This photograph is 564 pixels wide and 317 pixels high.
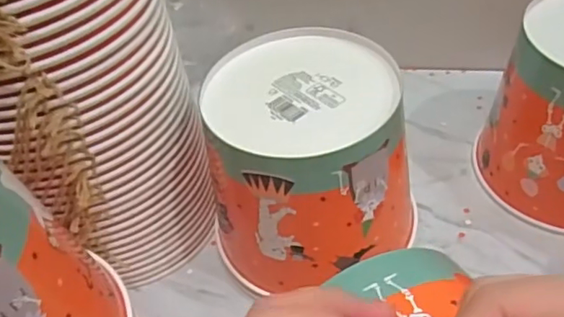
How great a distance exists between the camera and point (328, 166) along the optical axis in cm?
32.9

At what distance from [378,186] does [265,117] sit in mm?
84

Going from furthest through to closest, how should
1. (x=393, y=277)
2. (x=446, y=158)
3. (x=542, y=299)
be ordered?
(x=446, y=158), (x=393, y=277), (x=542, y=299)

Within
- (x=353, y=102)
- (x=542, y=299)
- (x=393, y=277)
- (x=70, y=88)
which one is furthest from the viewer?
(x=353, y=102)

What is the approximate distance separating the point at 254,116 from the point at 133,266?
155 millimetres

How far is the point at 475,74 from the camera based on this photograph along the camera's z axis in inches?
22.96

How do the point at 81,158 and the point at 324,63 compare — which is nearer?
the point at 81,158

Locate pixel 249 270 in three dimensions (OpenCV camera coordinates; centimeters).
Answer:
(-2.4, 8.4, 41.7)

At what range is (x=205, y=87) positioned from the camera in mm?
382

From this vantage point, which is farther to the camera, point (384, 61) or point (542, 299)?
point (384, 61)

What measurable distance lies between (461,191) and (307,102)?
0.607 feet

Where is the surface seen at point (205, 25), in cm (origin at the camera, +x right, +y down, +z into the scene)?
(-7.9, -13.7, 60.0)

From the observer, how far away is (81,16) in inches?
12.56

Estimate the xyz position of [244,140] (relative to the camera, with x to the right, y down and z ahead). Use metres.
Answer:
(-0.022, -0.010, 0.339)

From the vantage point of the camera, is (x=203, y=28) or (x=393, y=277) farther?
(x=203, y=28)

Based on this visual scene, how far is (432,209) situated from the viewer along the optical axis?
18.29 inches

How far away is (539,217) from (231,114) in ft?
0.855

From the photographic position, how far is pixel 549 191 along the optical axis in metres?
0.419

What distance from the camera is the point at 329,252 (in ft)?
1.218

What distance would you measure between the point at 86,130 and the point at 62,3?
0.072 metres

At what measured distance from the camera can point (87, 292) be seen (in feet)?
1.001

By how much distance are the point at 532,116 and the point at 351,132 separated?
0.158m

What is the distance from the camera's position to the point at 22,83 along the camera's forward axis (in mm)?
306
